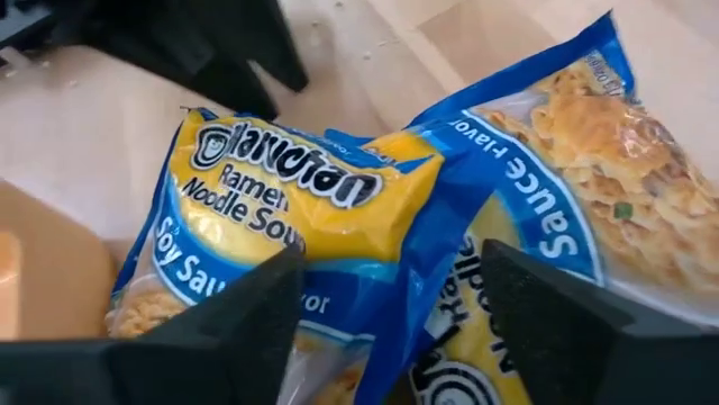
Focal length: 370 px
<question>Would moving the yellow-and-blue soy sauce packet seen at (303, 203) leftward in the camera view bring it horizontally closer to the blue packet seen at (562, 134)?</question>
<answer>no</answer>
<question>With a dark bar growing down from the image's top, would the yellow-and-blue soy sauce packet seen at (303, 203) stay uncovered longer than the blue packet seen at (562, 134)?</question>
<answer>yes</answer>
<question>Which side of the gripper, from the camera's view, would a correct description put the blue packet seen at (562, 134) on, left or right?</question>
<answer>right</answer>
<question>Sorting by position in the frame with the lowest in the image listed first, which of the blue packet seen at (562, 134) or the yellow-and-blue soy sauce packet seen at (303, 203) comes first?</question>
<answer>the yellow-and-blue soy sauce packet</answer>
